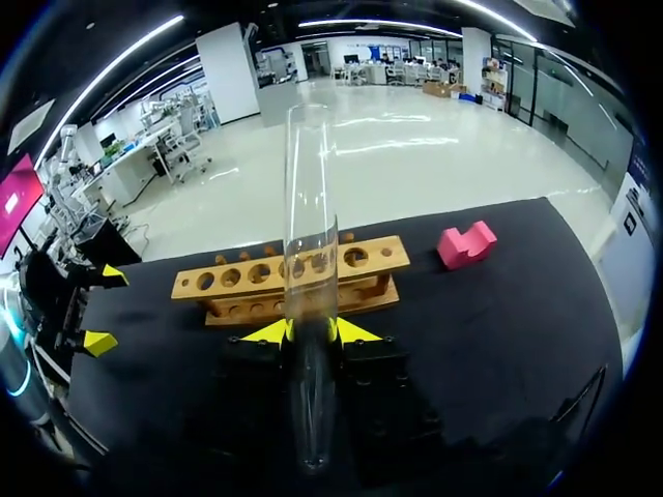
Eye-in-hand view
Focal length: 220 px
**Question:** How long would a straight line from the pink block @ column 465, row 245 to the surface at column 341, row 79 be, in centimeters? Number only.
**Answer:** 659.6

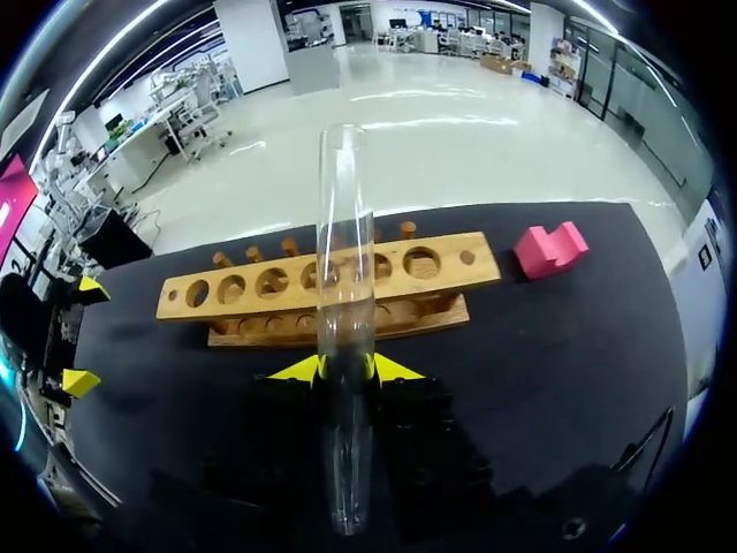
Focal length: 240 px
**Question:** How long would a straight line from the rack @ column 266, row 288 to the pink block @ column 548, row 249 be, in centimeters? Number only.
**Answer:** 24.6

